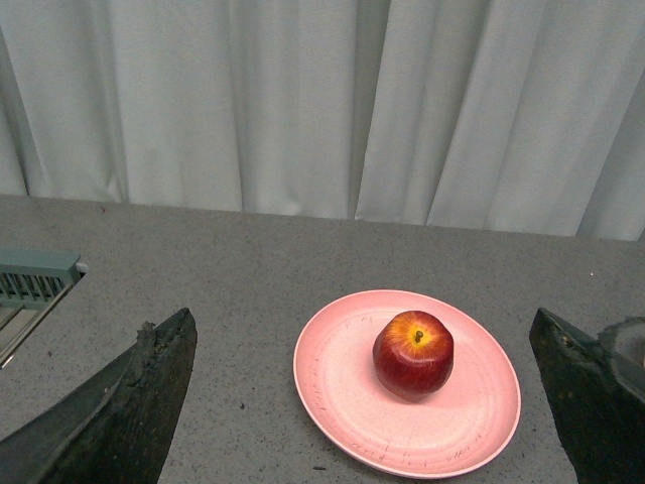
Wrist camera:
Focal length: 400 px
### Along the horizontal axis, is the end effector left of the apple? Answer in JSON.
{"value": true}

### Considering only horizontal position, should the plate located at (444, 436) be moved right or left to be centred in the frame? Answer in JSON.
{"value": "left"}

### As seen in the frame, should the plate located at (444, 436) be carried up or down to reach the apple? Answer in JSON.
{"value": "up"}

